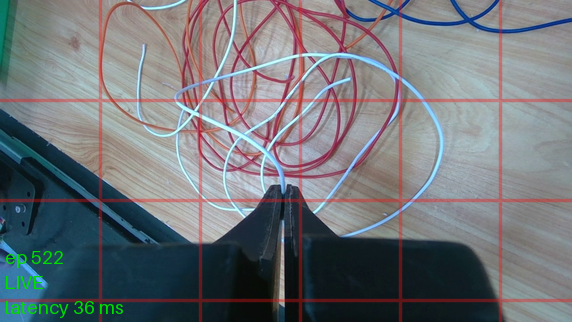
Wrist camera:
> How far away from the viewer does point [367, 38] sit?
about 18.2cm
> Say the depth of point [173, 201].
about 25.7cm
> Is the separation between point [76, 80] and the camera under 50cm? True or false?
true
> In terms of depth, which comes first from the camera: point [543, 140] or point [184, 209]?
point [543, 140]
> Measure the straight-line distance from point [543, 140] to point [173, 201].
about 26.4cm
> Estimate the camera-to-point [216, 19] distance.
about 22.3cm
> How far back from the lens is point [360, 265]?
about 3.2cm
